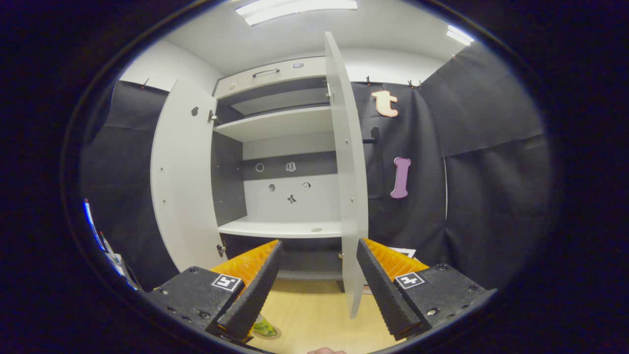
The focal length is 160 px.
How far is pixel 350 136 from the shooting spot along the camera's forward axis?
0.192m

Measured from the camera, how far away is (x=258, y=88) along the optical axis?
49.1 centimetres

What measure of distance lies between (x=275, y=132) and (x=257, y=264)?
0.650 metres

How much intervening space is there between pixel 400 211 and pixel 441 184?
354 millimetres

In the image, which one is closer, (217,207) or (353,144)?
(353,144)

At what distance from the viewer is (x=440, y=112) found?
73.3 cm

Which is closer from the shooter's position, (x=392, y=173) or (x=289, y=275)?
(x=289, y=275)

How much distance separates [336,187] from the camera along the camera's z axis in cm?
68.1

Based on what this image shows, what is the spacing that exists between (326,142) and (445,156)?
80.3cm

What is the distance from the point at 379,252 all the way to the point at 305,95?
69.7cm

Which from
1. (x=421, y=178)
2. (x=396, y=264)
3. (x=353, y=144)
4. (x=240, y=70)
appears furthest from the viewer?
(x=421, y=178)

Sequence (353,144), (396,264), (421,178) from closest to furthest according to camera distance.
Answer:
(396,264) < (353,144) < (421,178)

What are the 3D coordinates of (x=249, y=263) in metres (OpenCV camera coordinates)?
(-0.050, 0.072, 0.097)

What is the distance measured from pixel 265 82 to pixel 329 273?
0.878 metres

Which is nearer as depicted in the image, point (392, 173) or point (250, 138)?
point (250, 138)

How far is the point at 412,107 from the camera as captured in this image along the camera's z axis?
881 mm

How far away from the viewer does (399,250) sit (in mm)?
578

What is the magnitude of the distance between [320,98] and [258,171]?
49.3 centimetres

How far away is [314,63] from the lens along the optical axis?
1.484ft

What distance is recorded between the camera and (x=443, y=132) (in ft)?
2.455

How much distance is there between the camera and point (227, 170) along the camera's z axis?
60.8 centimetres

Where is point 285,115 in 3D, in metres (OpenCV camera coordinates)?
(-0.102, -0.253, 0.490)

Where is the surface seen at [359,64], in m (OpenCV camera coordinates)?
(0.407, -1.211, 1.026)
